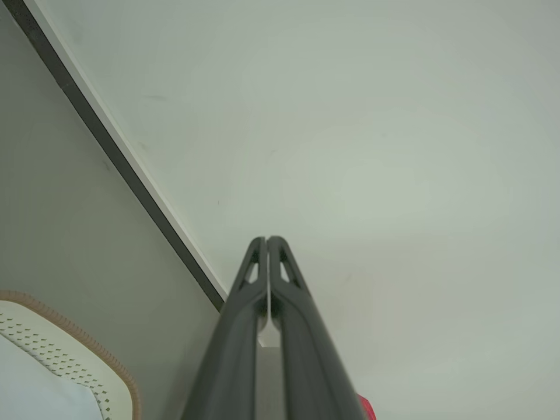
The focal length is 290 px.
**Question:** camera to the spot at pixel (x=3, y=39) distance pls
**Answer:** 19.8 inches

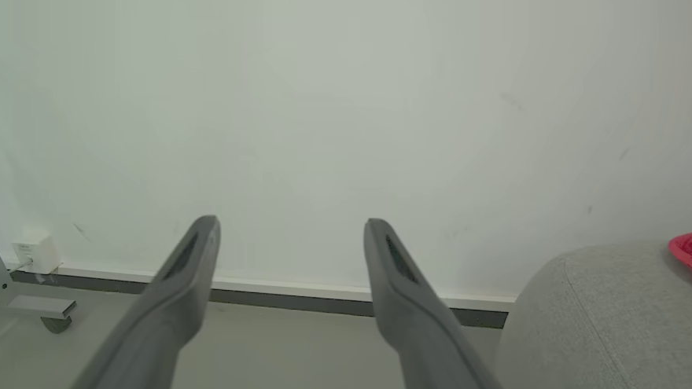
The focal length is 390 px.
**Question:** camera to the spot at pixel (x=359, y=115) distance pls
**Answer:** 25.0 inches

